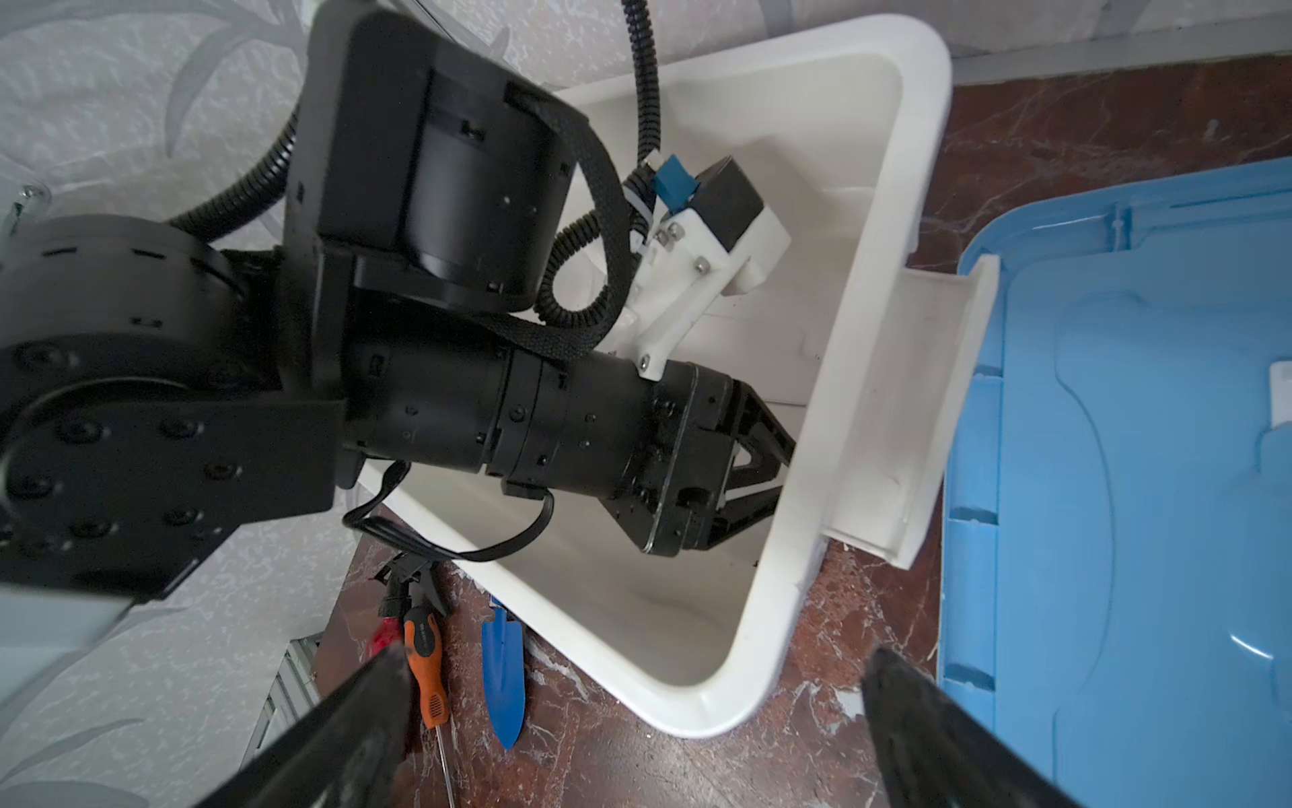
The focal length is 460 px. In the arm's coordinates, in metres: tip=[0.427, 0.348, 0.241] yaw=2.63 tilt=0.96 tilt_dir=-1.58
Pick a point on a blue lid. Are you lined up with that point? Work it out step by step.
Blue lid: pixel (1114, 649)
Spot straight below the gripper: (728, 637)
Gap right in the image ≈ 0.117 m
Gap up in the image ≈ -0.014 m
Image right, in the arm's axes = (cos(yaw), sin(yaw)) = (cos(2.63), sin(2.63)) = (-0.872, 0.490)
Image up, in the arm's axes = (-sin(yaw), cos(yaw)) = (-0.490, -0.872)
Move = gap right × image right + gap up × image up = 0.117 × (-0.872, 0.490) + (-0.014) × (-0.490, -0.872) = (-0.095, 0.070) m
New position = tip + move = (0.427, 0.348) + (-0.095, 0.070) = (0.332, 0.418) m
Length of the move = √((-0.095)² + 0.070²) = 0.118 m
Lined up (within 0.02 m)? 0.118 ≥ 0.02, so no
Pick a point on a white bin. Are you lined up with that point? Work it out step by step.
White bin: pixel (823, 105)
Spot straight below the gripper: (728, 637)
Gap right in the image ≈ 0.050 m
Gap up in the image ≈ 0.186 m
Image right, in the arm's axes = (cos(yaw), sin(yaw)) = (cos(2.63), sin(2.63)) = (-0.872, 0.490)
Image up, in the arm's axes = (-sin(yaw), cos(yaw)) = (-0.490, -0.872)
Move = gap right × image right + gap up × image up = 0.050 × (-0.872, 0.490) + 0.186 × (-0.490, -0.872) = (-0.135, -0.138) m
New position = tip + move = (0.427, 0.348) + (-0.135, -0.138) = (0.292, 0.210) m
Length of the move = √((-0.135)² + (-0.138)²) = 0.193 m
Lined up (within 0.02 m)? 0.193 ≥ 0.02, so no
